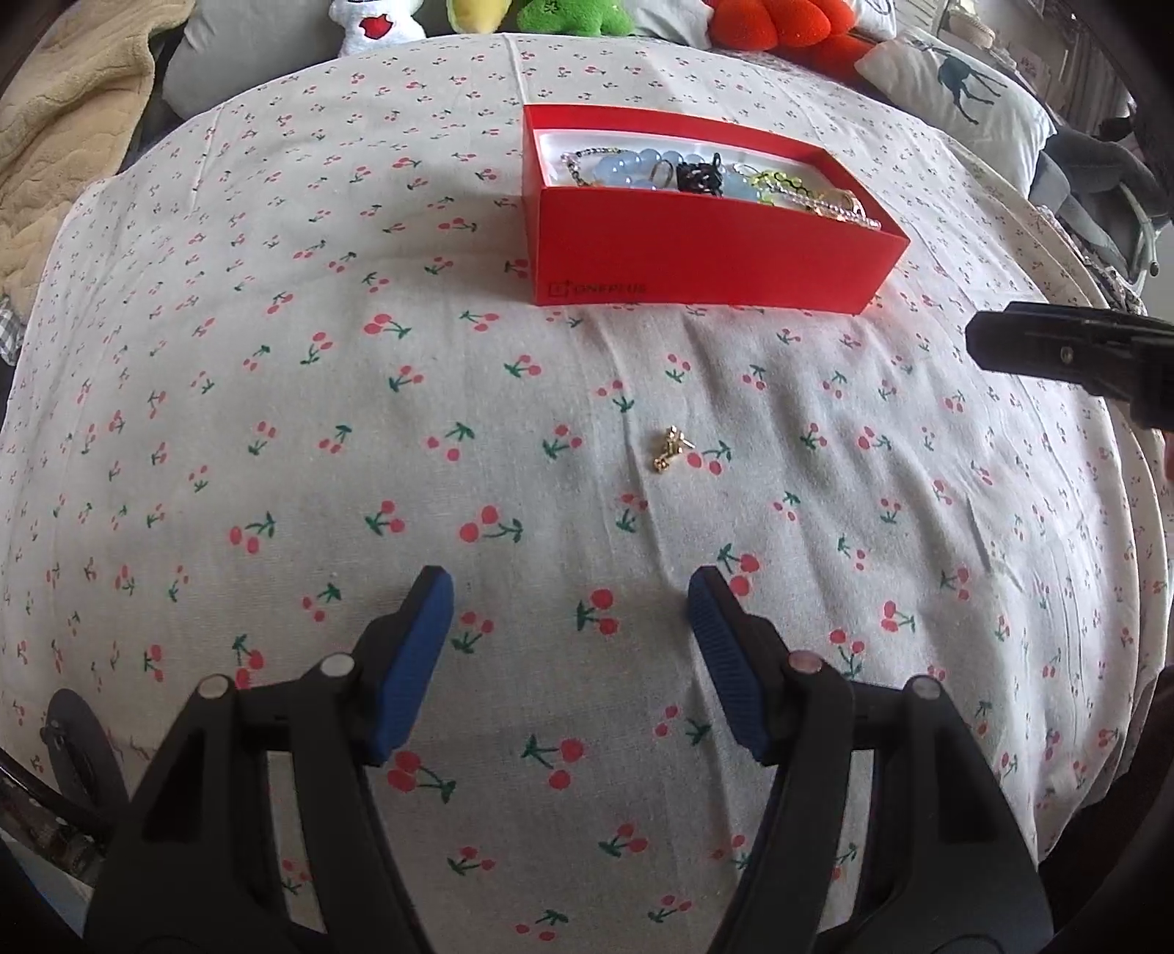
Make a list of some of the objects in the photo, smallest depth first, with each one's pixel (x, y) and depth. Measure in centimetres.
1. small gold earring: [675, 442]; 14.7 cm
2. red cardboard box: [593, 244]; 15.2 cm
3. black hair tie: [701, 177]; 16.2 cm

